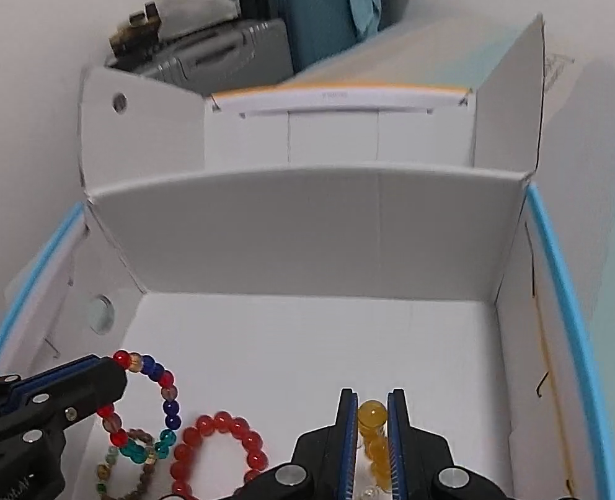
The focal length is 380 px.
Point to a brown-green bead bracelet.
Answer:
(124, 481)

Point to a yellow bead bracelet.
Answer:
(374,432)

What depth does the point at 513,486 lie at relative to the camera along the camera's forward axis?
0.17m

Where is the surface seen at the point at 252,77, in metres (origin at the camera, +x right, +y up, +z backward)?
(-0.143, 0.413, -0.846)

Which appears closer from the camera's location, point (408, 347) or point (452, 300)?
point (408, 347)

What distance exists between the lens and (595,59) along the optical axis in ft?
2.43

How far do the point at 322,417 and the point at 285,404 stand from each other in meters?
0.03

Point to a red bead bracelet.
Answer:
[217, 451]

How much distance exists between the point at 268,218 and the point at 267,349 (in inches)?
3.91

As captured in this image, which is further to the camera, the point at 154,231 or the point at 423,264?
the point at 154,231

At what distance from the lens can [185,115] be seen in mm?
437

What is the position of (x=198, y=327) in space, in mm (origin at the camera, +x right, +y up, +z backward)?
(-94, -63, -313)

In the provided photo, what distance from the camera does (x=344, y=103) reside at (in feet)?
1.45

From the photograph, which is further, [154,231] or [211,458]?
[154,231]

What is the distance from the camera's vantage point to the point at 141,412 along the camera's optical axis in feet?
0.86

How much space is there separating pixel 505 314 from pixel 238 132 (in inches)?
15.15

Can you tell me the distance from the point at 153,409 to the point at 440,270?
24.4cm

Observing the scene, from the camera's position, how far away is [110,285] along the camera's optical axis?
312mm

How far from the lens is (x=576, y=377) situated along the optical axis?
0.386 feet

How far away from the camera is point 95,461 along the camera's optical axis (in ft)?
0.78
